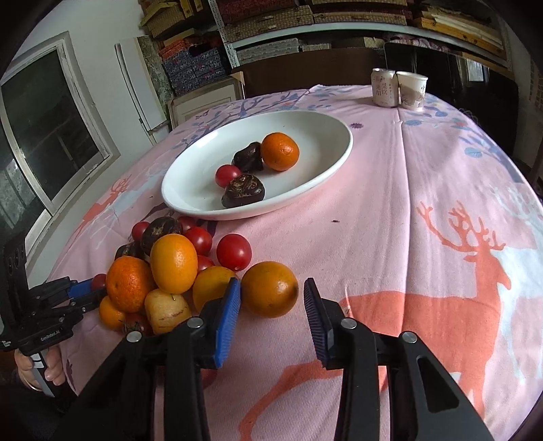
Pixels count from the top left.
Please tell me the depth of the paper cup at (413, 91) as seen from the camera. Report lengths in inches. 11.6in
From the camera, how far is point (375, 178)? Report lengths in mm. 206mm
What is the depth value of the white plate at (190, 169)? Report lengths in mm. 298mm
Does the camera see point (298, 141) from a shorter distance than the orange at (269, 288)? no
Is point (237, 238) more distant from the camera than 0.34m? no
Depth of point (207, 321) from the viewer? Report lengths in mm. 79mm
